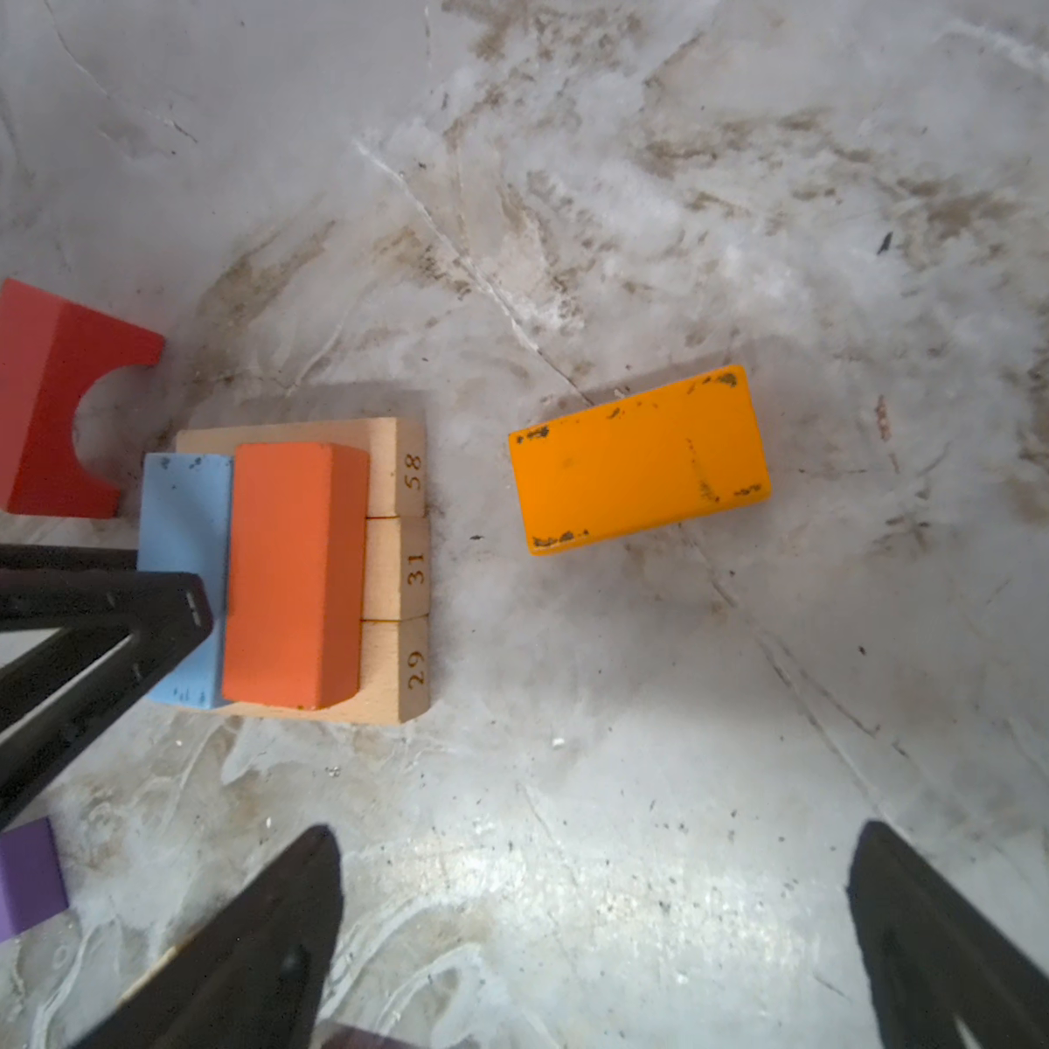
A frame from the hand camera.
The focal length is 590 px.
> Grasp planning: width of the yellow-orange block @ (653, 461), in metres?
I'd say 0.028 metres.
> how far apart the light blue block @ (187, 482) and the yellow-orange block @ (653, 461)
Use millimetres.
Close to 120 millimetres.
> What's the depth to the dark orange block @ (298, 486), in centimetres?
It's roughly 14.3 centimetres from the lens.
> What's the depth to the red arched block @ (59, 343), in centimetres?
Approximately 16.8 centimetres.
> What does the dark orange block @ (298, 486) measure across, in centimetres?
About 3.2 centimetres, judging by the image.
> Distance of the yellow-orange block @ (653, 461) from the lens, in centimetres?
About 13.3 centimetres from the camera.
